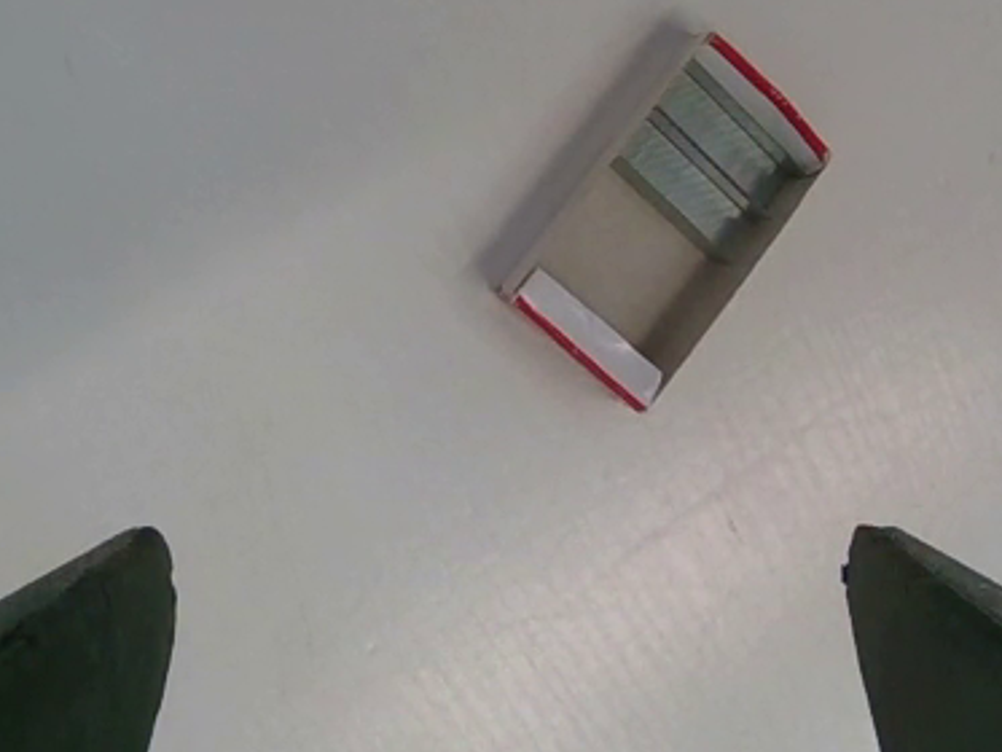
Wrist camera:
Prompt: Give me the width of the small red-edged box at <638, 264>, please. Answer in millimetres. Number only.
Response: 40

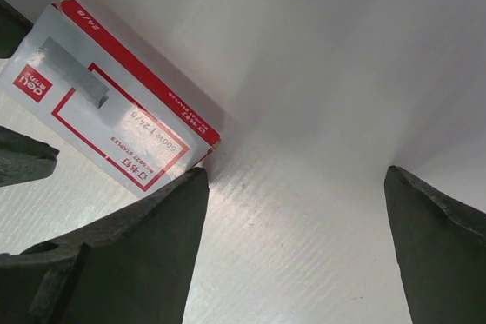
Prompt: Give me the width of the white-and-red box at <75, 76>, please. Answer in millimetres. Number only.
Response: 40

